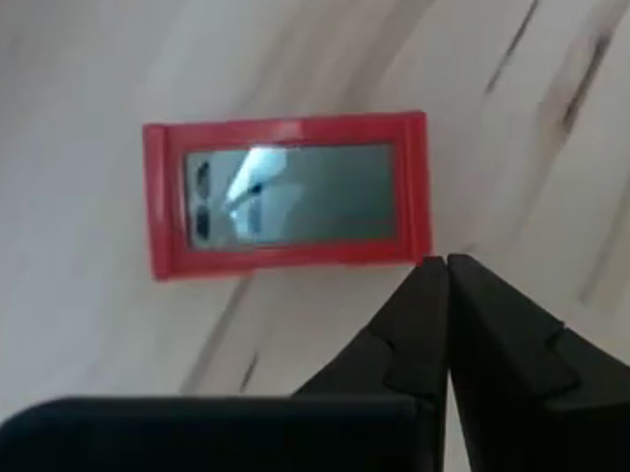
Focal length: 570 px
At full length, the red timer near (x=279, y=192) measures close to 63 mm.
The width of the red timer near (x=279, y=192) is 32 mm.
The camera sees the red timer near (x=279, y=192) at a depth of 128 mm.
